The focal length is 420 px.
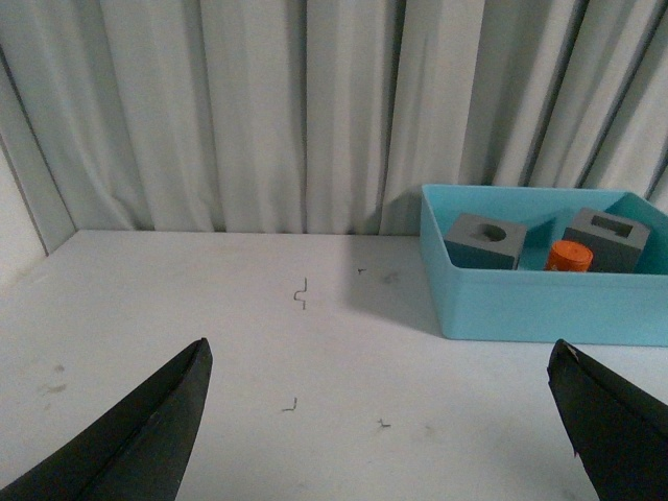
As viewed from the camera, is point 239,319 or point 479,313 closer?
point 479,313

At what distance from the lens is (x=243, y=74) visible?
1.764 feet

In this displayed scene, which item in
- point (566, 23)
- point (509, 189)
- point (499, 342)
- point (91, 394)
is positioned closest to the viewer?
point (91, 394)

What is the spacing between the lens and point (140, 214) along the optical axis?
2.245 feet

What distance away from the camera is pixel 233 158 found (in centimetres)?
60.9

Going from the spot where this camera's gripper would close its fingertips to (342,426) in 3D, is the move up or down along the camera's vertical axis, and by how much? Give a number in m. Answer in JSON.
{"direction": "down", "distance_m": 0.135}

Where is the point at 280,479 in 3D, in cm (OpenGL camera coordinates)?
(-4.4, -18.3, -34.0)

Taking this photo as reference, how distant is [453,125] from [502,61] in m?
0.101

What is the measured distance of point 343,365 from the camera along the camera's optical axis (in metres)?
0.448

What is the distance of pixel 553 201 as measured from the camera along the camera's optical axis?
0.620 metres

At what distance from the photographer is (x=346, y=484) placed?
33.7cm

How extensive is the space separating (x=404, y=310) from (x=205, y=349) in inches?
17.72

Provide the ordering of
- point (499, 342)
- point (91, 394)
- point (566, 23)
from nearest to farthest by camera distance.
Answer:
1. point (91, 394)
2. point (499, 342)
3. point (566, 23)

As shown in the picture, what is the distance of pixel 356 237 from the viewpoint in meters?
0.687

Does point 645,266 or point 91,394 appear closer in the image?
point 91,394

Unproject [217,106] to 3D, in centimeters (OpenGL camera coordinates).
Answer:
(-15.8, 20.4, -56.5)

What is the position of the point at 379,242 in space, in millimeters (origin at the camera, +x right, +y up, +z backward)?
(73, 23, -670)

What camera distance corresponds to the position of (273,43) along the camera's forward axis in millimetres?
525

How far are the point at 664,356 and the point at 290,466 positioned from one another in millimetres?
430

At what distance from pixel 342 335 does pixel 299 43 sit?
37.4 cm

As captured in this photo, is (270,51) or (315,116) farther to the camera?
(315,116)

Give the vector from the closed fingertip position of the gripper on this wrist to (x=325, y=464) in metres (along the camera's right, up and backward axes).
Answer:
(-0.016, -0.155, -0.250)

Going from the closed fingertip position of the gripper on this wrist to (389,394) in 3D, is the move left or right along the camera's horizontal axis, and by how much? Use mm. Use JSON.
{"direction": "right", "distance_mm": 47}

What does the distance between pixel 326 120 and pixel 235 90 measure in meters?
0.126

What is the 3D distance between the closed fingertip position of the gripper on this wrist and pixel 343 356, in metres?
0.369

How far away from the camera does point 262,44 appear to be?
0.522 metres

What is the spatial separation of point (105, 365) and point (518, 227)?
20.39 inches
